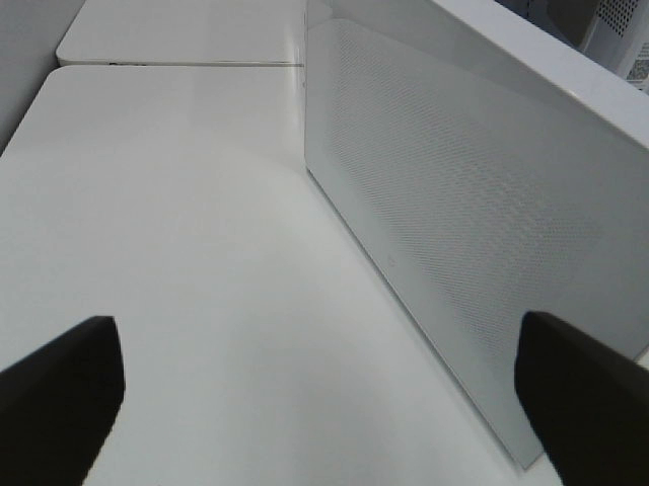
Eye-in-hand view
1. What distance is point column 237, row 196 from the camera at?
Approximately 0.498 metres
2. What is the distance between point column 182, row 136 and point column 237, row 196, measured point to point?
Approximately 0.122 metres
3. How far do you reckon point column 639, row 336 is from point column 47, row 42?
Approximately 0.737 metres
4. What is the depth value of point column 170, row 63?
Approximately 0.670 metres
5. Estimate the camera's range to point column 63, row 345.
Approximately 0.099 metres
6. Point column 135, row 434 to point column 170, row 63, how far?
Approximately 0.490 metres
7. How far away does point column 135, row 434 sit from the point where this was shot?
Approximately 0.340 metres
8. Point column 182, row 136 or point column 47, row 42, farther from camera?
Point column 47, row 42
